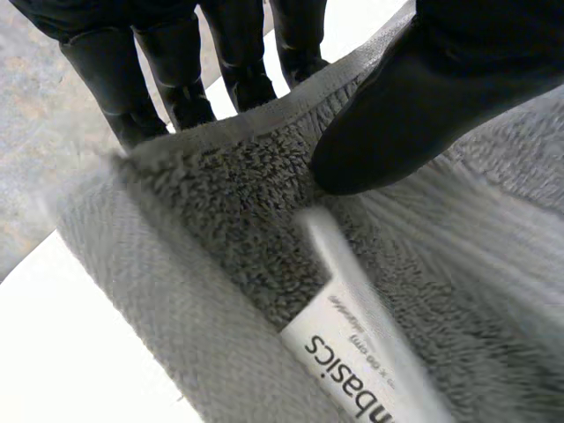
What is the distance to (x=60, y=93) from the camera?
52.3cm

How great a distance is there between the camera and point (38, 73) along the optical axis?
0.502m

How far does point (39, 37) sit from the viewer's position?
491mm

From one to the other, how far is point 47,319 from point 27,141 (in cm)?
30.7

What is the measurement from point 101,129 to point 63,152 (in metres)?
0.068

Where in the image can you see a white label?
(353, 370)

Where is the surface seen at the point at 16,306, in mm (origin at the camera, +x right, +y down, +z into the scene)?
(-337, 116, 434)

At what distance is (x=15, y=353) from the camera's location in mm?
344

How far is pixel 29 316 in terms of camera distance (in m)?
0.388

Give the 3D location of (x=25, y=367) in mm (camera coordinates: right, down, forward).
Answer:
(-238, 141, 317)

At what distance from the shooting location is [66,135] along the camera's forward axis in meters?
0.542

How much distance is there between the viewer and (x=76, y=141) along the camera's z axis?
0.552 metres

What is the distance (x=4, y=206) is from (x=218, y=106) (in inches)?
14.32

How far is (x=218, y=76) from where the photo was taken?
24.93 inches

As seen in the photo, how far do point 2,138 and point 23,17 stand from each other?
17.3cm
